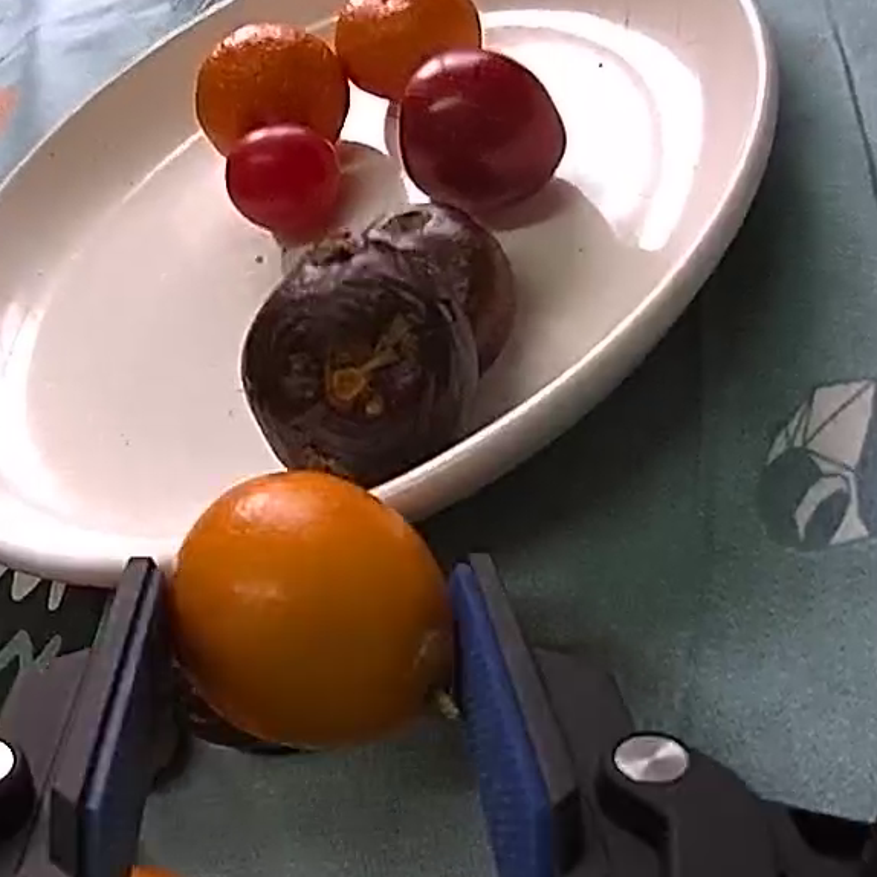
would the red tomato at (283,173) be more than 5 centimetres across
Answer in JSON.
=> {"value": false}
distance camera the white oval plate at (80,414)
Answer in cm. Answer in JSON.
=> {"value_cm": 25.8}
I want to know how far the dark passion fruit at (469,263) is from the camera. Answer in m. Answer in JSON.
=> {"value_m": 0.188}
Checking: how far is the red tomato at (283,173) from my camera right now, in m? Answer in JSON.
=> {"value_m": 0.250}
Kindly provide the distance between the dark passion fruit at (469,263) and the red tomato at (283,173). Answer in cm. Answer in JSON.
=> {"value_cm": 8.0}
